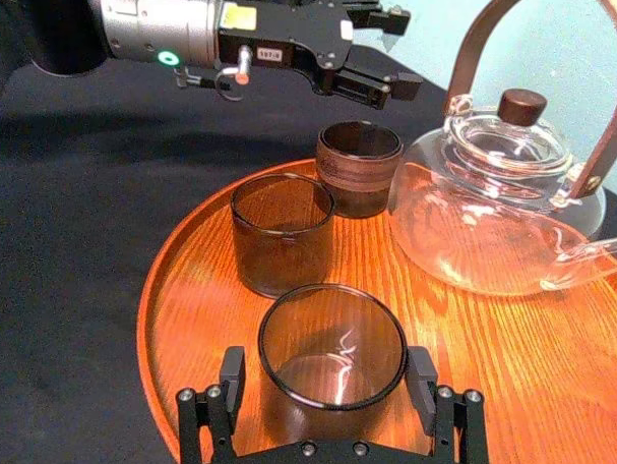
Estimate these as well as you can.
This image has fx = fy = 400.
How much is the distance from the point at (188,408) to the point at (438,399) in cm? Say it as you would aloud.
nine centimetres
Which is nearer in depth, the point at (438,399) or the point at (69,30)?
the point at (438,399)
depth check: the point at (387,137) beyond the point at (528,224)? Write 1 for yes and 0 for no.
1
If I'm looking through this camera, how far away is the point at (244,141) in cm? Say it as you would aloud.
forty-six centimetres
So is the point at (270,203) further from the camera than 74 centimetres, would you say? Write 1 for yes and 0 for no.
0
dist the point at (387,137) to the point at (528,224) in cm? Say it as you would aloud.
fifteen centimetres
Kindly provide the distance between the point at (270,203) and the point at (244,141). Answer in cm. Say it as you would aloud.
eighteen centimetres
